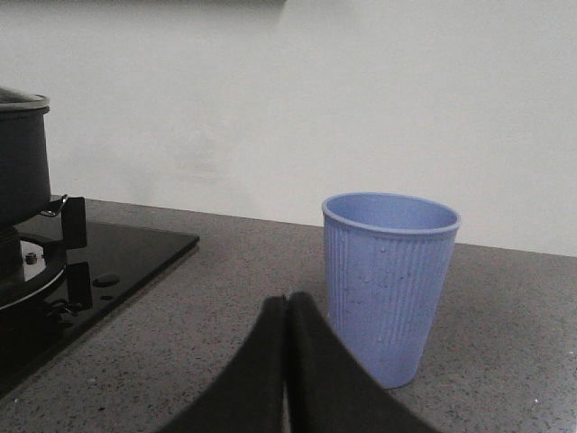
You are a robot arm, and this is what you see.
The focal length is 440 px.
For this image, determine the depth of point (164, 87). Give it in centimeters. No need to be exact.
~57 centimeters
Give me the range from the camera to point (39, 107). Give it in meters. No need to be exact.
~0.35 meters
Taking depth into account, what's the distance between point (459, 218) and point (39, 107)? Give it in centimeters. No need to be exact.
~32 centimeters
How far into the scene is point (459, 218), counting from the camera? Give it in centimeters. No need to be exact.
~26 centimeters
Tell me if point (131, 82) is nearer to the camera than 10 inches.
no
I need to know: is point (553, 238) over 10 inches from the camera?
yes
